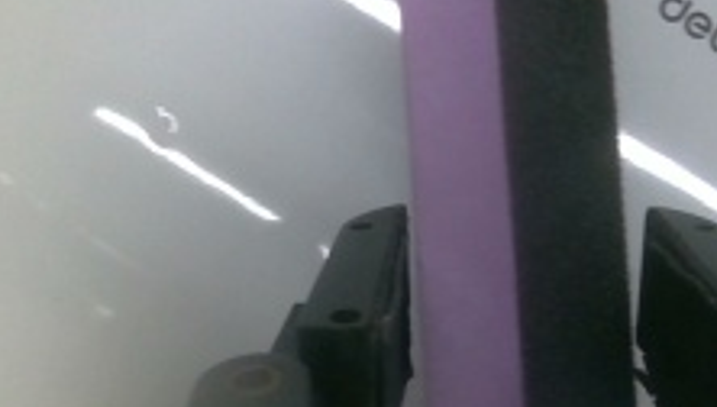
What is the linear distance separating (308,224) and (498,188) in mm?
66

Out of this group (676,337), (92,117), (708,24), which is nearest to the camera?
(676,337)

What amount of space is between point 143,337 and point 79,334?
0.53 inches

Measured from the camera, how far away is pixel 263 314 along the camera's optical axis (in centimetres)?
14.4

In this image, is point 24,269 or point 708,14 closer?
point 708,14

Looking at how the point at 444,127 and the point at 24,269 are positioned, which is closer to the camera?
the point at 444,127

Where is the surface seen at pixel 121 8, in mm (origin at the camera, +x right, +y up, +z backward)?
(-48, 40, -155)

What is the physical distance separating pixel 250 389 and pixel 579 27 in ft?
0.184

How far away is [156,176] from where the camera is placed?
150 millimetres

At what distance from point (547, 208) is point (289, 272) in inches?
2.83

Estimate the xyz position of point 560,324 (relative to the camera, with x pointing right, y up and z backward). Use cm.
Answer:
(2.5, -1.5, -8.3)

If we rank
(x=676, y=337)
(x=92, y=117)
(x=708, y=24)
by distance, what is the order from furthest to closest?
(x=92, y=117) → (x=708, y=24) → (x=676, y=337)

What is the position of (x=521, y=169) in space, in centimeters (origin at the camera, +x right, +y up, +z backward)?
(2.0, 0.4, -8.4)

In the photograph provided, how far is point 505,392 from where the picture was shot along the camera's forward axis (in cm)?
8.4

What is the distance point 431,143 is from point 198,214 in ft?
0.246

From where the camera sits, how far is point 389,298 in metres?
0.081

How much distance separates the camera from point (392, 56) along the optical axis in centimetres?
14.4

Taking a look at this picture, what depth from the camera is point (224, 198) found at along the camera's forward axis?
14.8 cm

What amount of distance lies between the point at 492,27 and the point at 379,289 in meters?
0.034

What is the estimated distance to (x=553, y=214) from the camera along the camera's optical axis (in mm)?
83

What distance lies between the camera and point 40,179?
0.155 metres

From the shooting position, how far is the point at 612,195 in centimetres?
8.2
